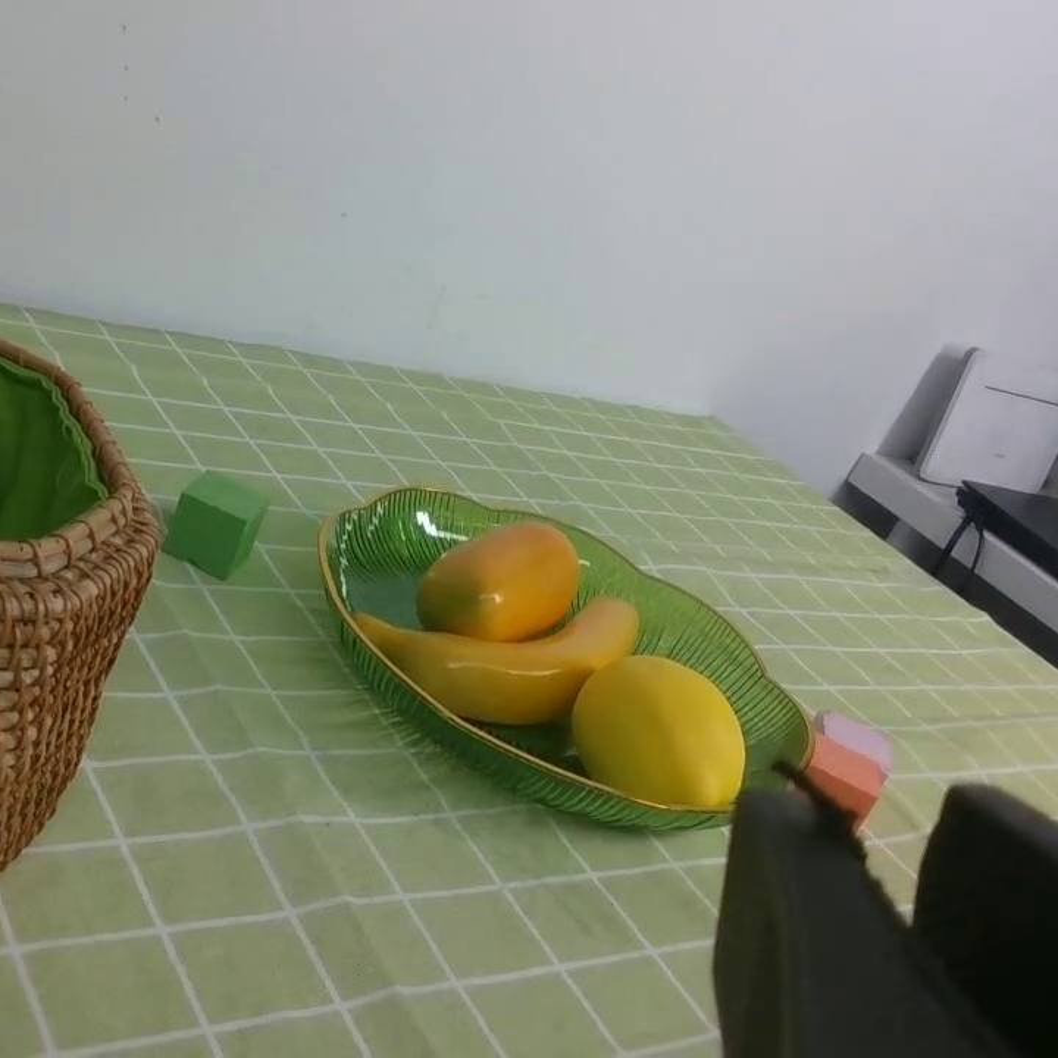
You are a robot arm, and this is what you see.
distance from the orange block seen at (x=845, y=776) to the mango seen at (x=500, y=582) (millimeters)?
170 mm

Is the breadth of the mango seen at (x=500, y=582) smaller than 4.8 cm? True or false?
false

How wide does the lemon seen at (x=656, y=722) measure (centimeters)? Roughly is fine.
7 cm

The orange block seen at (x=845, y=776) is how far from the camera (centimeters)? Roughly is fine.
58 cm

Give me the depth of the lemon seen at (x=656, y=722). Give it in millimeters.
529 mm

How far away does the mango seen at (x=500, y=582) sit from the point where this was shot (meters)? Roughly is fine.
0.58 m

